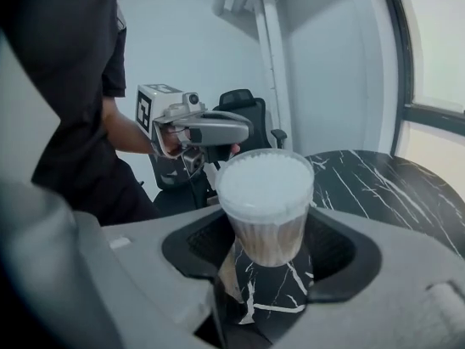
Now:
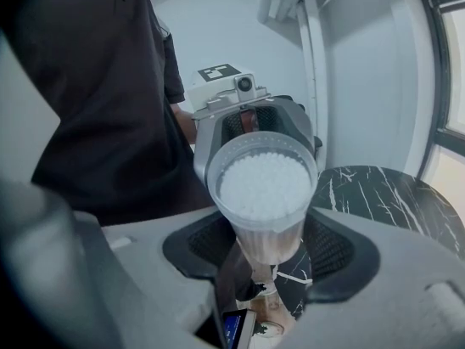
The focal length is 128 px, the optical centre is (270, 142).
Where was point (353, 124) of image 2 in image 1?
[316, 111]
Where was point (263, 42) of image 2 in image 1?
[218, 34]
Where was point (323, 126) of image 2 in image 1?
[286, 117]
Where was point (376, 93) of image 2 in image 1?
[338, 75]
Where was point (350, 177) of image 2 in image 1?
[323, 164]
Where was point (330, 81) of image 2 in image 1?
[289, 70]
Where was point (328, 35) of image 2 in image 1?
[286, 23]
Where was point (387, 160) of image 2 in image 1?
[358, 142]
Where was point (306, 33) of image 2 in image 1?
[263, 22]
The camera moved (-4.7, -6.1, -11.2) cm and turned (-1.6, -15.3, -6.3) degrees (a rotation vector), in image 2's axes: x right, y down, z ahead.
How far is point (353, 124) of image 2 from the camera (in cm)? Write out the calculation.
Match in image 1: (316, 111)
Lens distortion: too large to triangulate
Depth ≈ 89.9 cm
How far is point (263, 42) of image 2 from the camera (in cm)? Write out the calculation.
Match in image 1: (218, 34)
Lens distortion: too large to triangulate
Depth ≈ 116.4 cm
